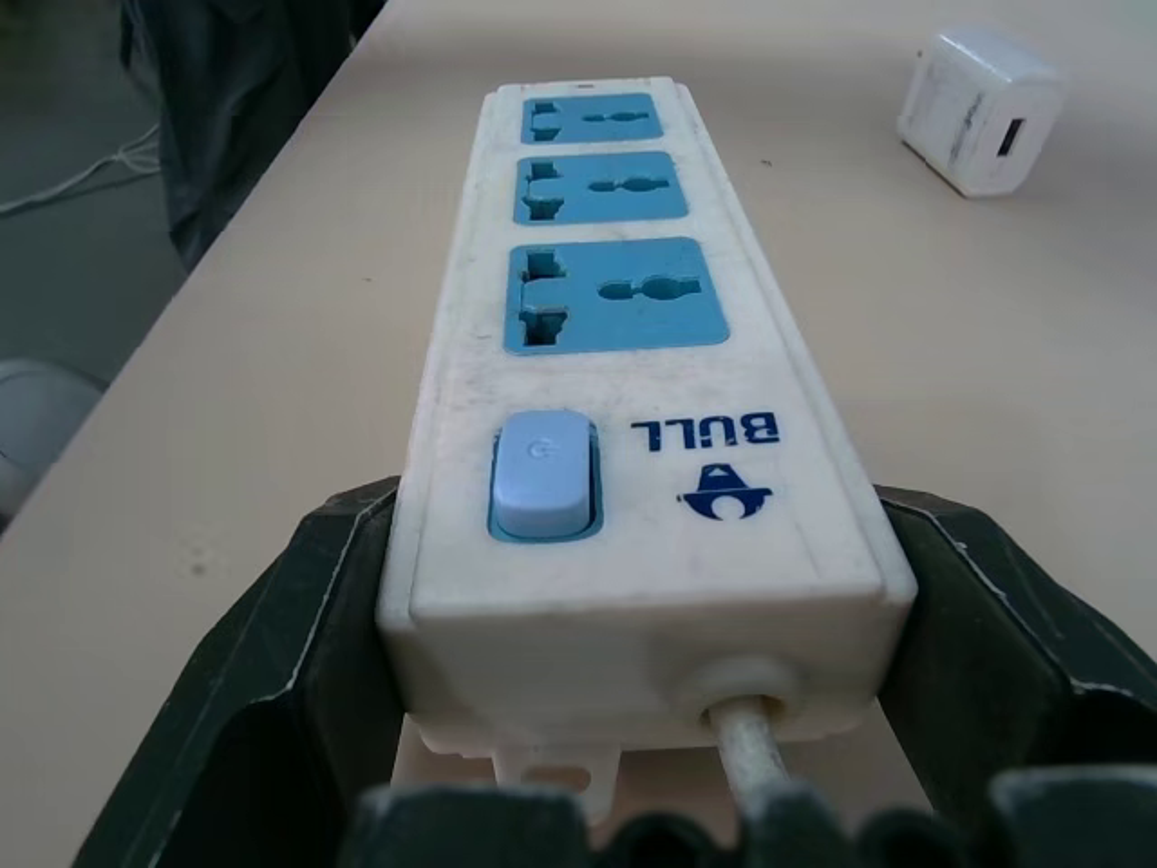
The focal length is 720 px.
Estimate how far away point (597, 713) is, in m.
0.079
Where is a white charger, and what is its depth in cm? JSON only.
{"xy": [982, 107], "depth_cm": 22.5}
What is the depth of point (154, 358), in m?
0.168
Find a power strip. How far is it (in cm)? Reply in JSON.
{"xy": [644, 537], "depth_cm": 7.4}
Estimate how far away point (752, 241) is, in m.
0.123
